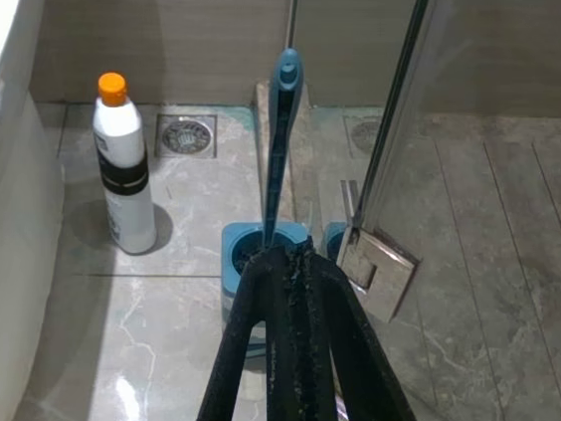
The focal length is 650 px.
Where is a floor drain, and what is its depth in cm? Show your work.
Pixel: (183, 128)
Opposite edges: (158, 136), (213, 136)
Size in the image = 213 - 158 = 55 px
Real size ≈ 9.2 cm
Distance from the camera = focal length · real size / size in the image = 650 · 9.2 / 55 = 108.7 cm
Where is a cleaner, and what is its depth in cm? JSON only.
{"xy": [117, 118], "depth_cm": 75.5}
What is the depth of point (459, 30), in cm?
37.3
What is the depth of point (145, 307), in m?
0.902
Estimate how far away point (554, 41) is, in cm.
34.5
